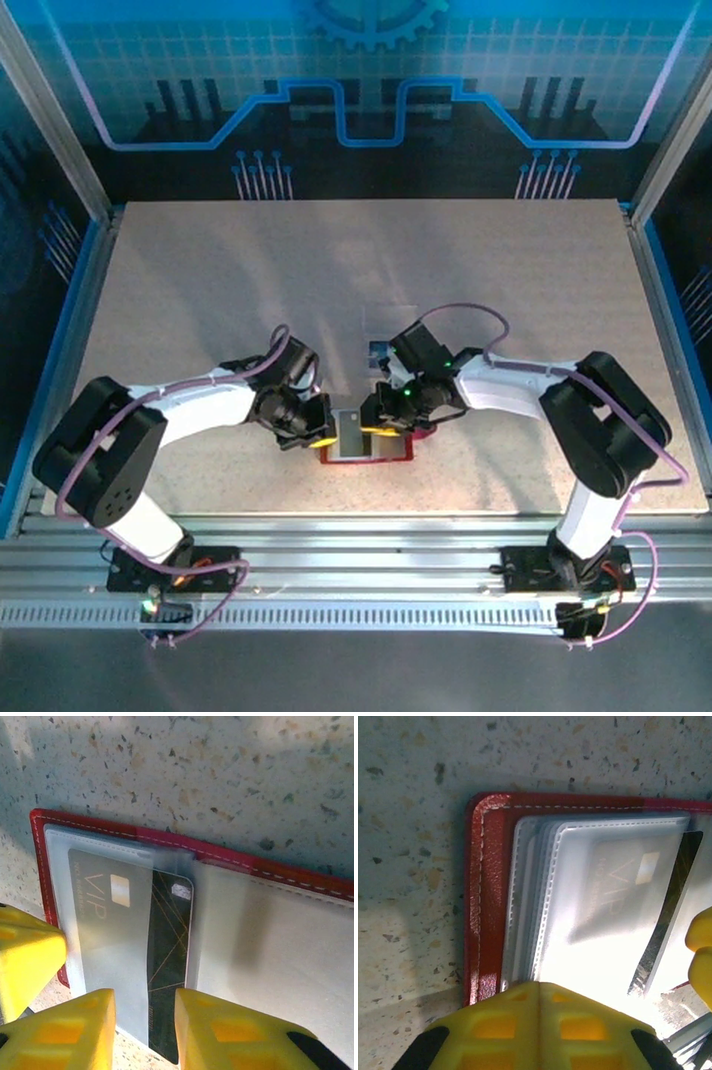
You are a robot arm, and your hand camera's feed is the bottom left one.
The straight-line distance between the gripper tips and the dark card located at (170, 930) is 1 in.
